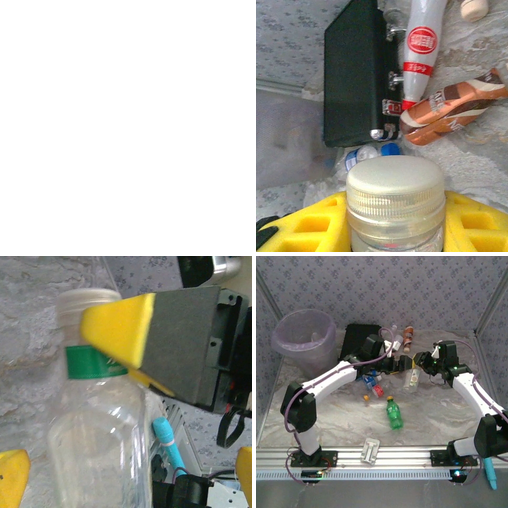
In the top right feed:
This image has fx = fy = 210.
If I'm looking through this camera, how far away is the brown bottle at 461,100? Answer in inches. 9.0 in
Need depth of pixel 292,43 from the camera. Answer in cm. 60.6 cm
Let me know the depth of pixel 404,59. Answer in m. 0.314 m
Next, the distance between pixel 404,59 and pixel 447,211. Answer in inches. 10.8 in
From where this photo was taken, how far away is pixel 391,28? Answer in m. 0.368 m
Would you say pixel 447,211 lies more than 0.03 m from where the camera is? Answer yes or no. Yes
